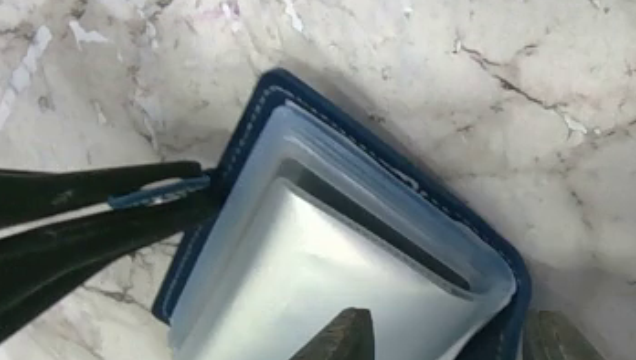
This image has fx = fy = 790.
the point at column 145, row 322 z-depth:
30.5 cm
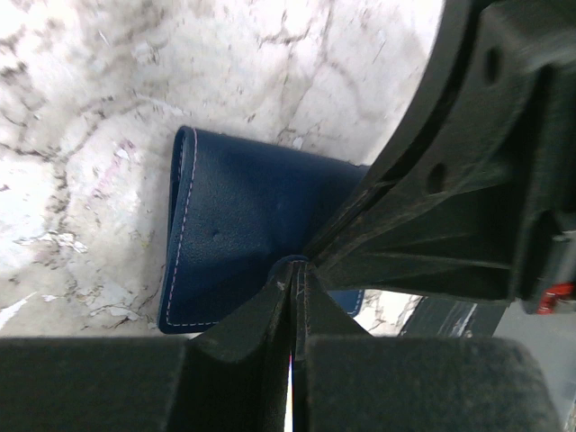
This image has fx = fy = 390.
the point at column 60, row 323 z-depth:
13.1 cm
